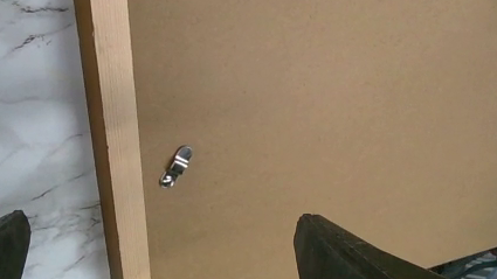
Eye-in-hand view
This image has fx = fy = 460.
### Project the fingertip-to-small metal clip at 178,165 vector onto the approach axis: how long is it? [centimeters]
6.1 centimetres

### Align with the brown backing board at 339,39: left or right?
Right

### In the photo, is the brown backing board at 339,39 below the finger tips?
No

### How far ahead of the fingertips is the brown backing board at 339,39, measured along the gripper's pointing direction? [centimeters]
11.4 centimetres

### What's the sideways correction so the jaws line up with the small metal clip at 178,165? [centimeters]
Right by 0.4 centimetres

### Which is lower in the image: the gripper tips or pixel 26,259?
Pixel 26,259

